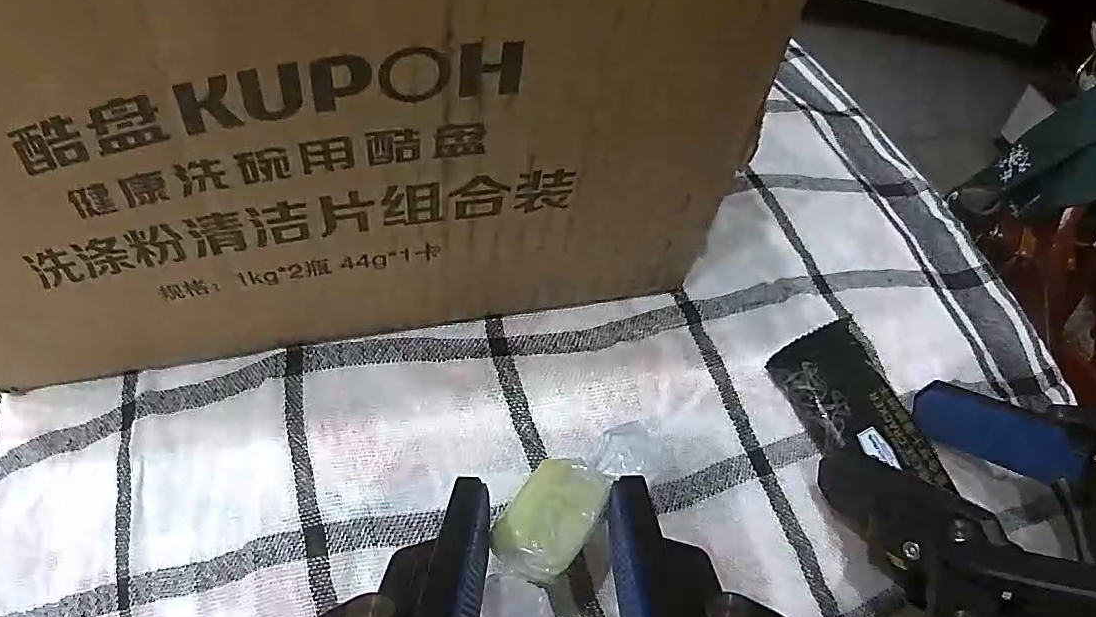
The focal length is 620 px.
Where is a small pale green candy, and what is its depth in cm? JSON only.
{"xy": [552, 515], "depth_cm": 11.9}
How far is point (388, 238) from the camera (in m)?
0.138
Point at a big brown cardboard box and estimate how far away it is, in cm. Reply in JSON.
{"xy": [307, 41], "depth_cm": 9.0}
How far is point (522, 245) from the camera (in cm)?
15.4
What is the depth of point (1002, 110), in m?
1.963
